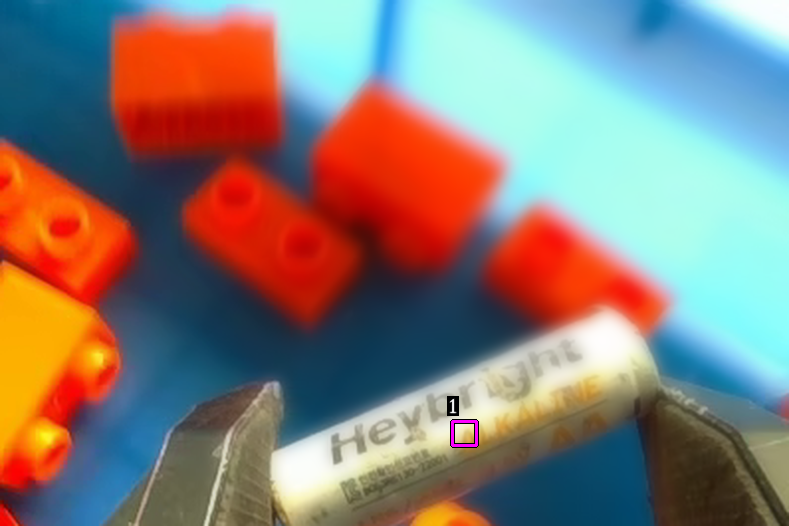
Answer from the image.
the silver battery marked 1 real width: 0.013 m
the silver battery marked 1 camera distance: 0.093 m
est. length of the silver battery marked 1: 0.049 m
